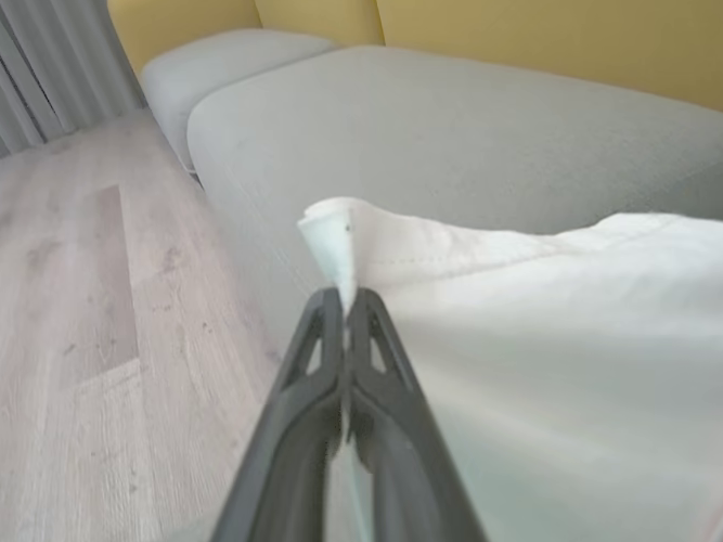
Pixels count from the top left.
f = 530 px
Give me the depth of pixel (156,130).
8.4 feet
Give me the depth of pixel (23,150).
9.8 feet
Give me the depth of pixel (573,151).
1.9 feet
